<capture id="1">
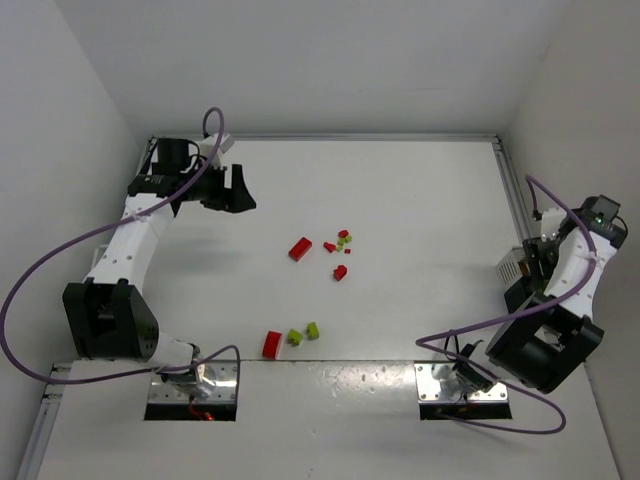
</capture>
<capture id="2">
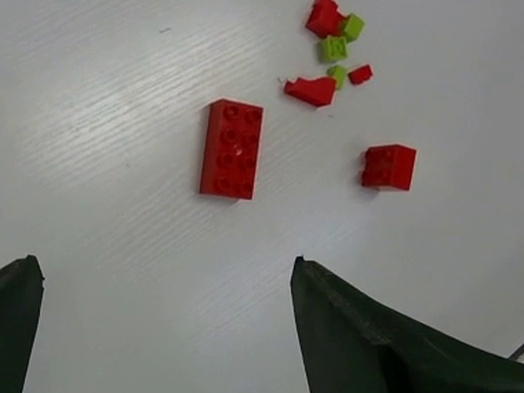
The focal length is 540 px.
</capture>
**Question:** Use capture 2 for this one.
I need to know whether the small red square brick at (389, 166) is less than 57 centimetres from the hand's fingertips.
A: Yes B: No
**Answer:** A

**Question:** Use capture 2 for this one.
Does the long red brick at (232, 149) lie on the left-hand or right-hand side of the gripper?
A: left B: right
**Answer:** B

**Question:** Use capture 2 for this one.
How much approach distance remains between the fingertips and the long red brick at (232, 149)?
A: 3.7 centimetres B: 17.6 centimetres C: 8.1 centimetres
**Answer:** B

